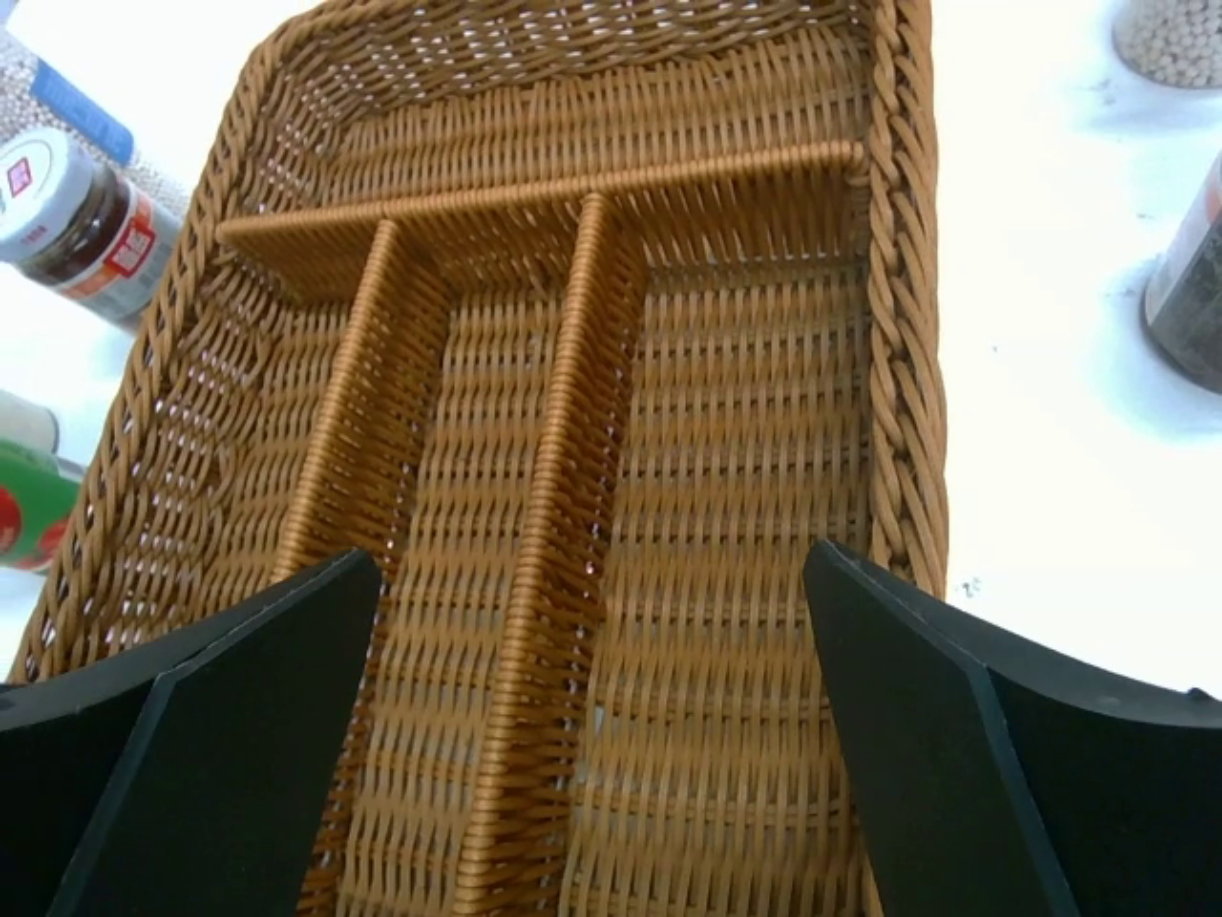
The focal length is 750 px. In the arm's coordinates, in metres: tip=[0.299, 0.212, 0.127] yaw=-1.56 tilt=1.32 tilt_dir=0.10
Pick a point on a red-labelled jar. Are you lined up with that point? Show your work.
Red-labelled jar: at (77, 220)
Where the gripper would land, going straight down: (707, 650)
Error right in the image ≈ -0.237 m
Error up in the image ≈ 0.180 m
Image right, in the arm's axes = (cos(yaw), sin(yaw)) = (cos(-1.56), sin(-1.56)) = (0.011, -1.000)
Image up, in the arm's axes = (-sin(yaw), cos(yaw)) = (1.000, 0.011)
Move = error right · image right + error up · image up = -0.237 · (0.011, -1.000) + 0.180 · (1.000, 0.011) = (0.177, 0.239) m
Target = tip + move = (0.299, 0.212) + (0.177, 0.239) = (0.476, 0.451) m
Distance to move = √(0.177² + 0.239²) = 0.297 m
Lined up (within 0.02 m)? 0.297 ≥ 0.02, so no
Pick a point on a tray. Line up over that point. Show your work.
Tray: at (631, 440)
Where the gripper would land, going straight down: (707, 650)
Error right in the image ≈ -0.022 m
Error up in the image ≈ 0.076 m
Image right, in the arm's axes = (cos(yaw), sin(yaw)) = (cos(-1.56), sin(-1.56)) = (0.011, -1.000)
Image up, in the arm's axes = (-sin(yaw), cos(yaw)) = (1.000, 0.011)
Move = error right · image right + error up · image up = -0.022 · (0.011, -1.000) + 0.076 · (1.000, 0.011) = (0.076, 0.023) m
Target = tip + move = (0.299, 0.212) + (0.076, 0.023) = (0.375, 0.235) m
Distance to move = √(0.076² + 0.023²) = 0.079 m
Lined up already (within 0.02 m)? 0.079 ≥ 0.02, so no
